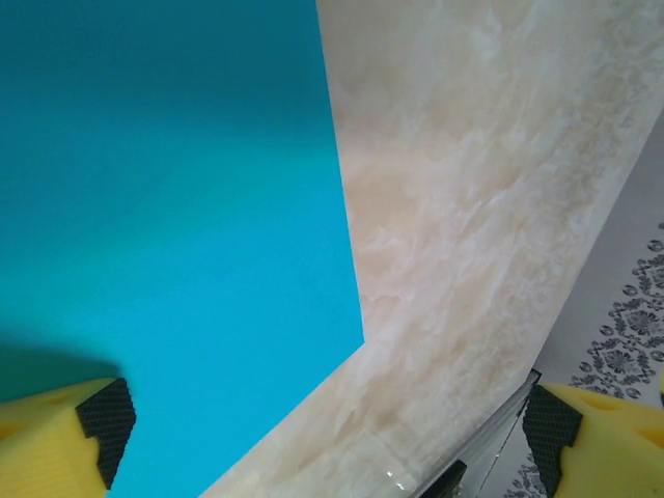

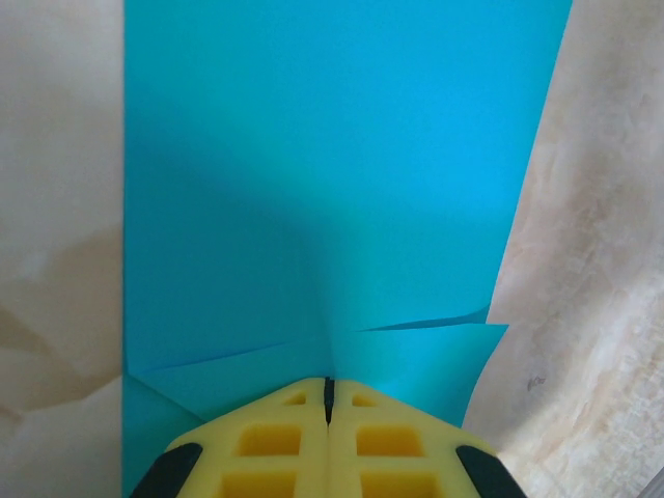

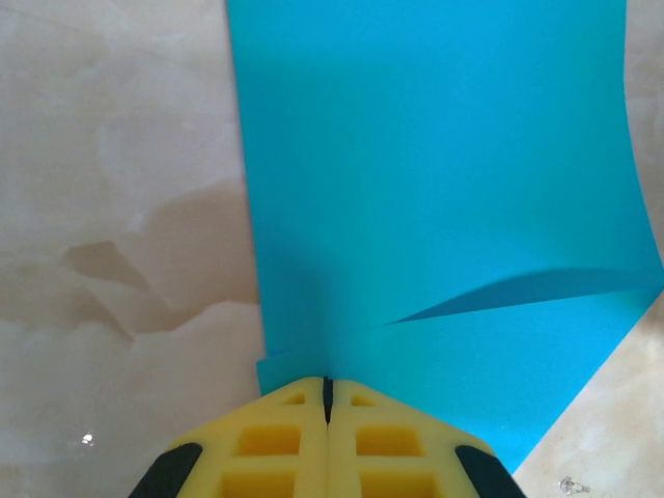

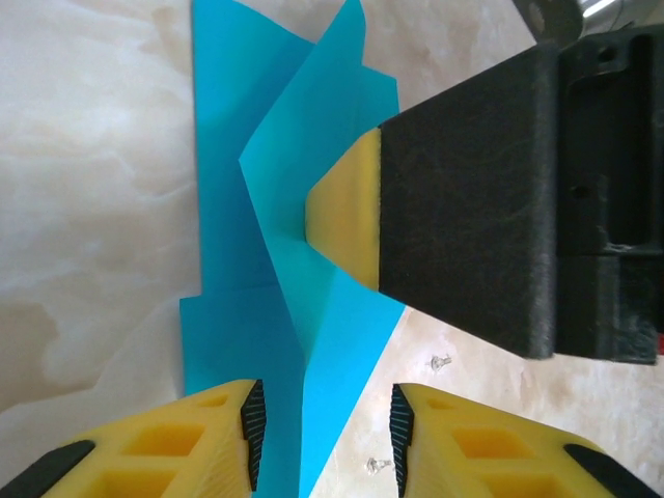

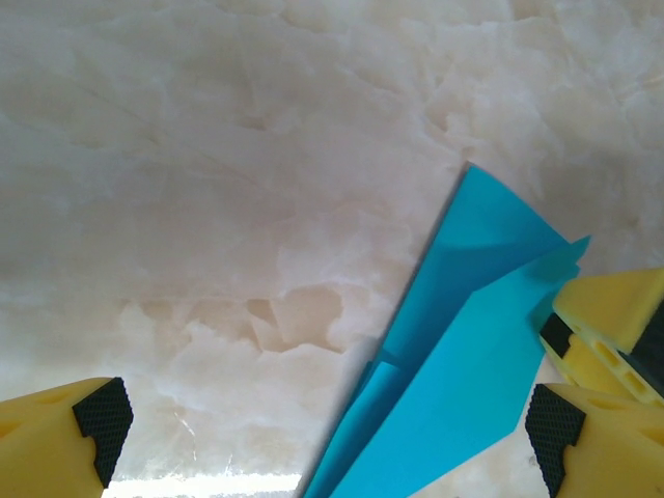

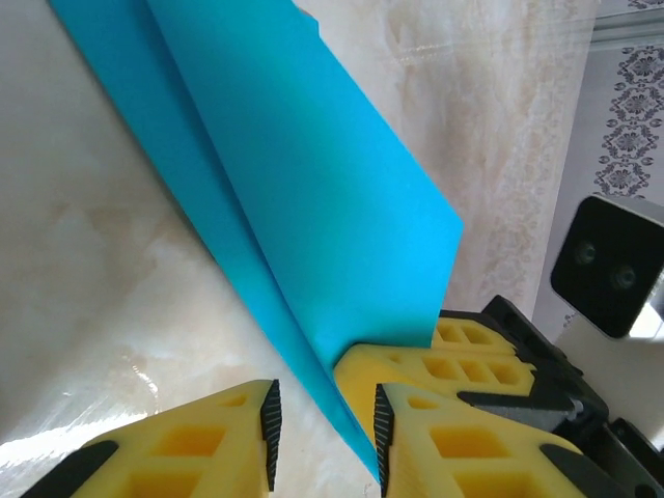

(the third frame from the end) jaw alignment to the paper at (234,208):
Left by 3.1 cm; up by 2.7 cm.
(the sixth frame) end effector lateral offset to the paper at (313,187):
Left by 0.4 cm.
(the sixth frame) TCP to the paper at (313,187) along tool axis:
3.2 cm.
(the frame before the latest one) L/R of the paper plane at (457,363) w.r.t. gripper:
Right.
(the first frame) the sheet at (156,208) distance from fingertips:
5.7 cm.
